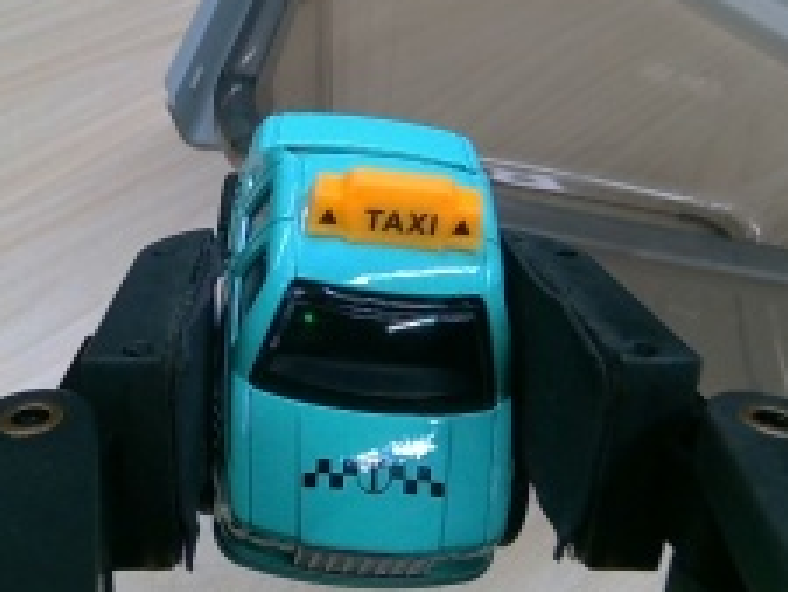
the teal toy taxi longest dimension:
6.5 centimetres
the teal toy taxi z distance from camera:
8.9 centimetres
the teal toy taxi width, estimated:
3.4 centimetres
